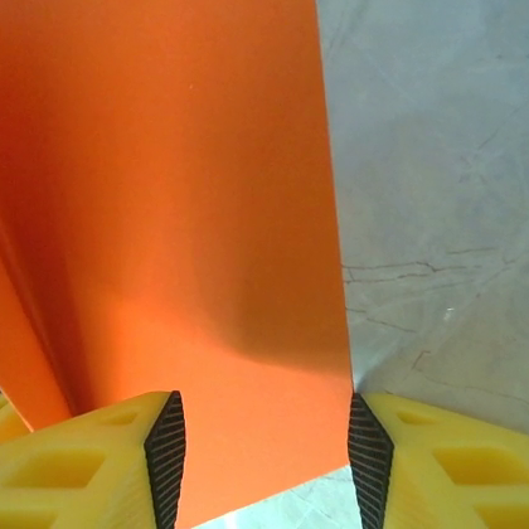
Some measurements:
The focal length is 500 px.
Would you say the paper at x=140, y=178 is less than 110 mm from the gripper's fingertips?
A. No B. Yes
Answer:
B. Yes
